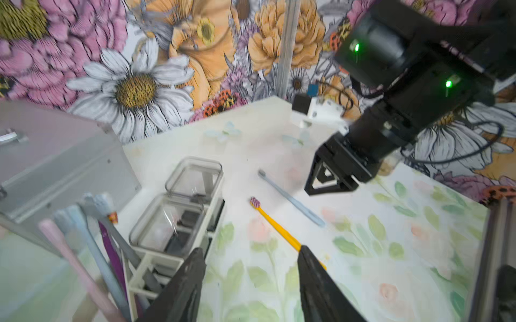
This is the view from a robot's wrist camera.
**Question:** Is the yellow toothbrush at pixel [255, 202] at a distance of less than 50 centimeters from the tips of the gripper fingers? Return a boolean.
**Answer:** True

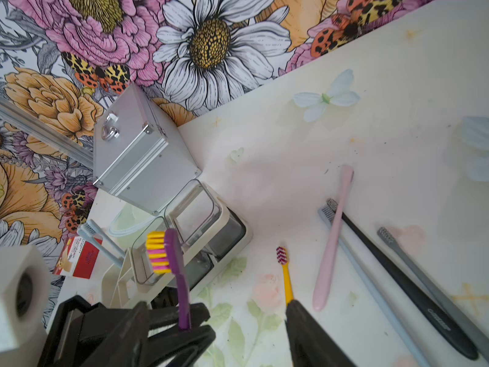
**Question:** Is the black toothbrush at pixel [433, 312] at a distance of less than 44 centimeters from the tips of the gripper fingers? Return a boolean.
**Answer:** True

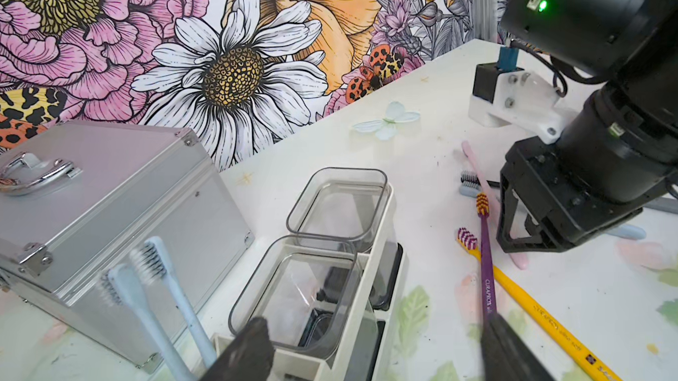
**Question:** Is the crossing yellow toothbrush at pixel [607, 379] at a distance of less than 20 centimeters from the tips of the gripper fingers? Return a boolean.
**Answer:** False

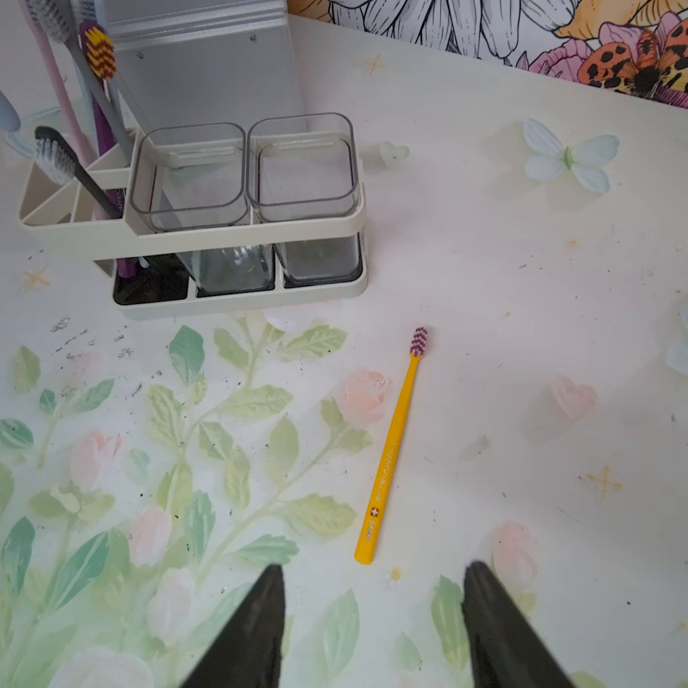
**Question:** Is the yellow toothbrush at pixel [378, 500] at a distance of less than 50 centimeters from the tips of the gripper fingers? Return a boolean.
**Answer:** True

